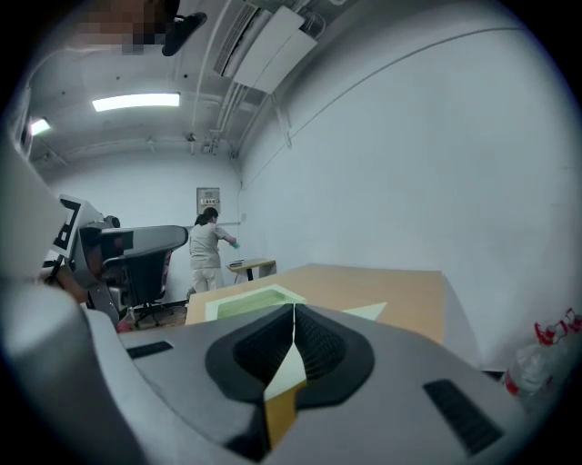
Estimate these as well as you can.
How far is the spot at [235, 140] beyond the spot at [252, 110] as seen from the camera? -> 59.5 centimetres
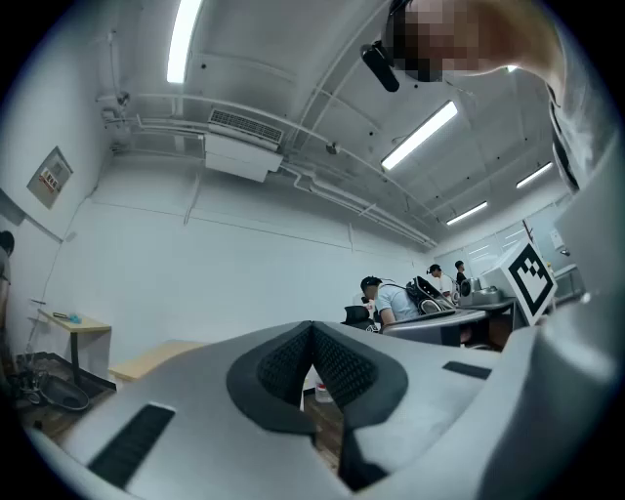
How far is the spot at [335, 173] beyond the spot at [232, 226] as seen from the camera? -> 57.3 centimetres
